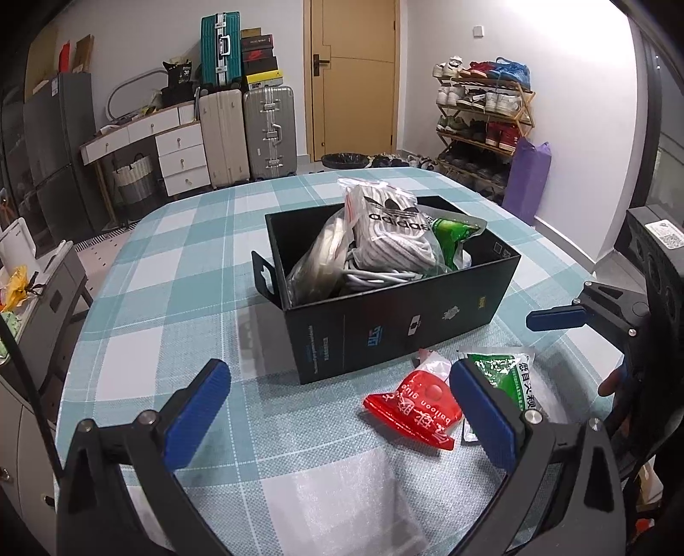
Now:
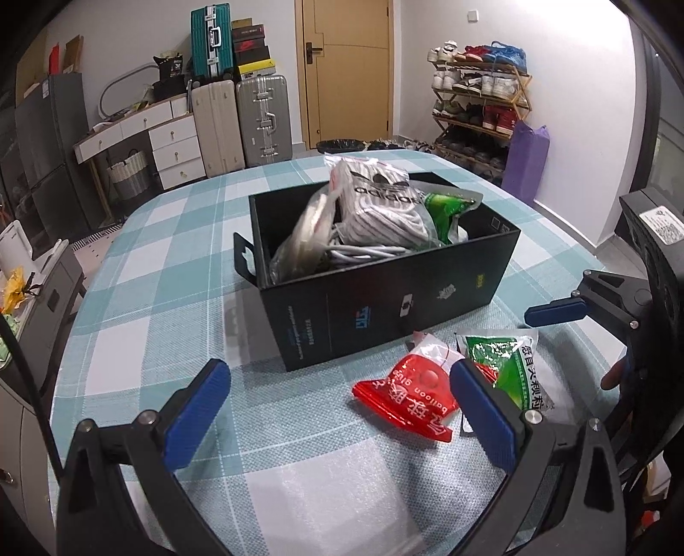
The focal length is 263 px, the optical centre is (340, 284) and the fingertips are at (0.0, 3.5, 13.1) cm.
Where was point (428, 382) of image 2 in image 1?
[433, 396]
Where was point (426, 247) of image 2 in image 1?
[434, 272]
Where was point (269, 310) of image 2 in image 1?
[291, 330]
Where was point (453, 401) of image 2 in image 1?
[455, 411]
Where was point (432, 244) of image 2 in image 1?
[439, 269]
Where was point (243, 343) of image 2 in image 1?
[257, 356]
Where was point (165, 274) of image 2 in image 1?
[177, 285]
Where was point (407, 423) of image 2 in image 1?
[414, 433]
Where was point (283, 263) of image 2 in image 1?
[300, 283]
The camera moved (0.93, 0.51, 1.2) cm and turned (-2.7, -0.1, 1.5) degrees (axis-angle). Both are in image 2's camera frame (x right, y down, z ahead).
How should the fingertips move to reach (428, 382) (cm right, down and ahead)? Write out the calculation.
Same point in image 1: (433, 396)
Lens distortion: too large to triangulate
Depth by eye ~ 12.9 cm
Right of the camera ~ 4.7 cm
Down from the camera ~ 5.3 cm
Offset = (right, down, depth) - fingertips = (4.7, 5.3, 12.9) - (0.0, 3.5, 13.1) = (4.7, 1.8, -0.2) cm
If I closed now, would that point be between the fingertips? maybe
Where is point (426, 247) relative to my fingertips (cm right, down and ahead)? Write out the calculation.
Same point in image 1: (434, 272)
Lens distortion: small
Corrected for the turn = (434, 272) rotated by (2.7, 0.1, -1.5) degrees = (434, 257)
Disparity in y = 257 - 247 = 10 px
Pixels from centre = 257 - 284 = -27 px
Depth = (focal length * move down - pixels from centre * move ahead) / disparity = (263 * 0.51 - (-27) * 1.2) / 10 = (134.13 - (-32.4)) / 10 = 166.53 / 10 = 16.7 cm
Right of the camera ~ 5.7 cm
Down from the camera ~ -2.4 cm
Offset = (right, down, depth) - fingertips = (5.7, -2.4, 16.7) - (0.0, 3.5, 13.1) = (5.7, -5.9, 3.6) cm
If I closed now, would that point be between the fingertips? no
